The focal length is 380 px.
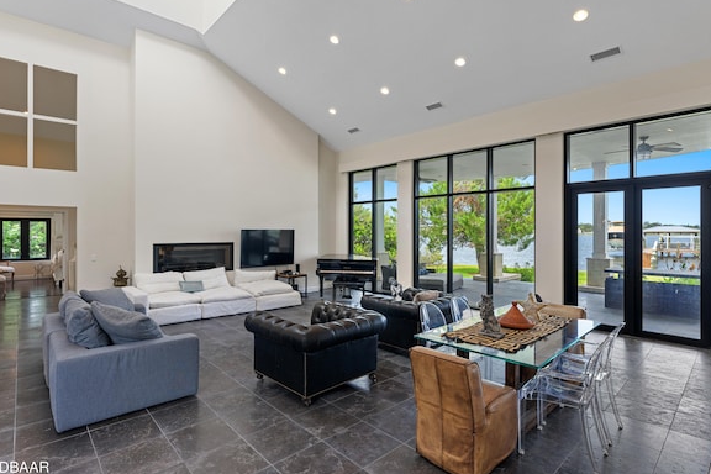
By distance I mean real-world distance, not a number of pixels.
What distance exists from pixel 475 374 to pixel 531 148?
5.80 m

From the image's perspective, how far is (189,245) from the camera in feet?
26.8

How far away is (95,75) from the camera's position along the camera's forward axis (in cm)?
748

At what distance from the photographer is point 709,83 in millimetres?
5082

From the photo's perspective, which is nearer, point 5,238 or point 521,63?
point 521,63

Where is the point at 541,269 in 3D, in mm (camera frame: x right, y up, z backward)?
(3259, -569, -6794)

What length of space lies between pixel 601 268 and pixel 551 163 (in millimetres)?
1907

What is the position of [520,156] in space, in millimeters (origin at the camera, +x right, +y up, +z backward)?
(3109, 1536, -7241)

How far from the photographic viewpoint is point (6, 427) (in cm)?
312

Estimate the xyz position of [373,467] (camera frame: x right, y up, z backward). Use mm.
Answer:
(122, -1611, -2706)

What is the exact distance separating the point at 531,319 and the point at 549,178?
3690 mm

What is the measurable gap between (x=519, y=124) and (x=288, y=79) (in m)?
4.79

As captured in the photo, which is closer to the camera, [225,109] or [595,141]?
[595,141]

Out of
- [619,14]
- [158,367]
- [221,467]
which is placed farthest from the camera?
[619,14]

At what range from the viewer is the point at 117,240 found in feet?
25.8

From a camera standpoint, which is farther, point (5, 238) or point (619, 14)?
point (5, 238)

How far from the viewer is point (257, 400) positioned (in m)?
3.73

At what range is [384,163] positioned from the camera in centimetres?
935

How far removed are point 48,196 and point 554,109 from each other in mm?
9267

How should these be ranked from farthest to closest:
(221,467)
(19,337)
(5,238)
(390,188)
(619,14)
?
1. (5,238)
2. (390,188)
3. (19,337)
4. (619,14)
5. (221,467)

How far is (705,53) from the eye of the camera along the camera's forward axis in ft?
16.6

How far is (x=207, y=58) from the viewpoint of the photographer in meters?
8.31

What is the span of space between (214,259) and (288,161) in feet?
10.2
